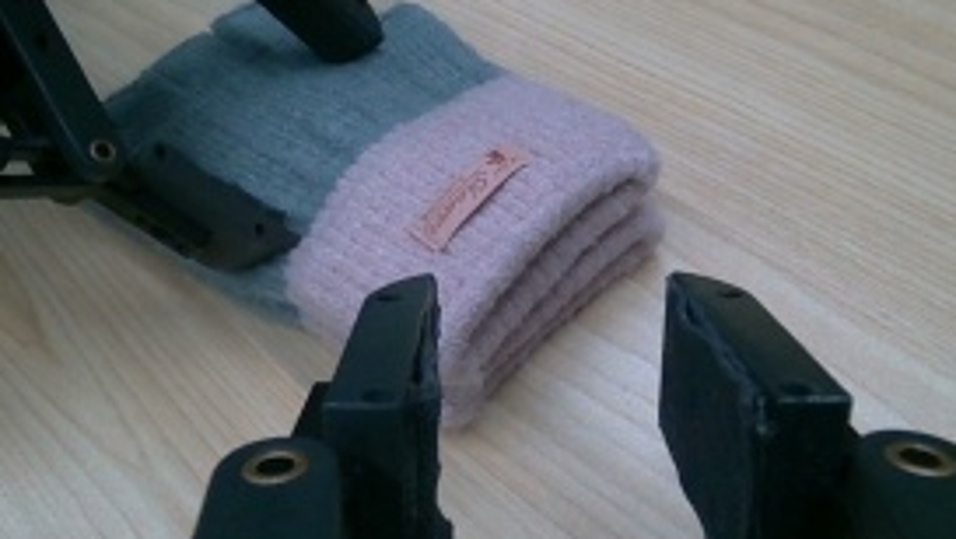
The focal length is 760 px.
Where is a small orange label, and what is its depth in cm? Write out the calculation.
Pixel: (467, 194)
Edges: (424, 240), (514, 147)
Size in the image = sqrt((514 - 424)**2 + (240 - 147)**2) = 129 px
Actual size ~ 3.0 cm
Depth = focal length * actual size / size in the image = 760 * 3.0 / 129 = 17.7 cm
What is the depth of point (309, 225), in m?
0.191
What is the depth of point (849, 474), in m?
0.070
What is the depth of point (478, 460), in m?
0.173
